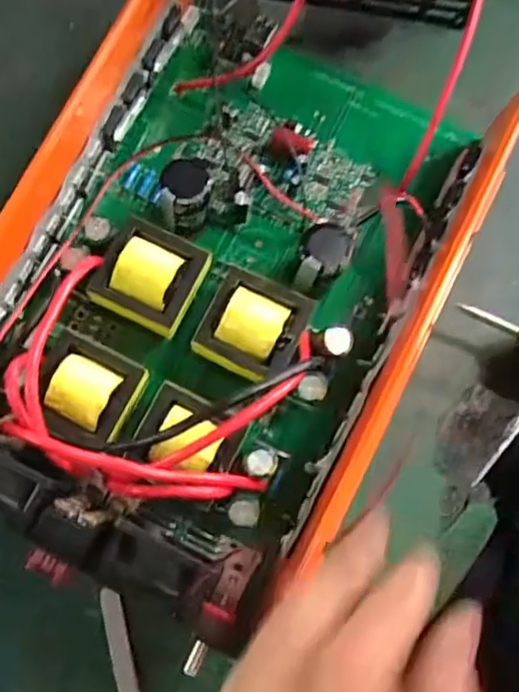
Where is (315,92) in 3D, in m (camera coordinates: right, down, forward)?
(0.027, -0.137, 0.342)

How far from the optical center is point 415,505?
0.31m

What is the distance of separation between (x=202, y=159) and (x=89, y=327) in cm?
11.3

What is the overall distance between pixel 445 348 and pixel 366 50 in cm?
19.8

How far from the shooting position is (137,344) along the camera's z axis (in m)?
0.31

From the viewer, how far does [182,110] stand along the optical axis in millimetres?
340

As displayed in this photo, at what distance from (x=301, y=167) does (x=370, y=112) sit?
5.5 centimetres

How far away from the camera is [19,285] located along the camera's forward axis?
28.7 cm

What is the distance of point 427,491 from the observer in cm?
31.3

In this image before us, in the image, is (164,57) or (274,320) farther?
(164,57)

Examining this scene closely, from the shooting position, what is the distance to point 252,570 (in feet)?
0.92

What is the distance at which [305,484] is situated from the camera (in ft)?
0.96

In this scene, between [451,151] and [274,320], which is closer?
[274,320]

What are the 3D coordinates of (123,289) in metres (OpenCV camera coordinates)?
(-0.068, -0.026, 0.283)

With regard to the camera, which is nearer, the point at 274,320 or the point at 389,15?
the point at 274,320

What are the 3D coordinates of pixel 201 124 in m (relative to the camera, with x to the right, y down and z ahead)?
(-0.035, -0.122, 0.339)

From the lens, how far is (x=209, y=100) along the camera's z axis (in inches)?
13.27

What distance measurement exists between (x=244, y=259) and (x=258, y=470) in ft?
0.38

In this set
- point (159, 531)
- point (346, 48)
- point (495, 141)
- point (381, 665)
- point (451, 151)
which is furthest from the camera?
point (346, 48)

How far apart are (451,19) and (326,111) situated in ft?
0.32

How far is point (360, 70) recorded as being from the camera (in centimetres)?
40.9

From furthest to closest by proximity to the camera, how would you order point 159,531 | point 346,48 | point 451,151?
1. point 346,48
2. point 451,151
3. point 159,531

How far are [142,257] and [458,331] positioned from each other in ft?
0.57
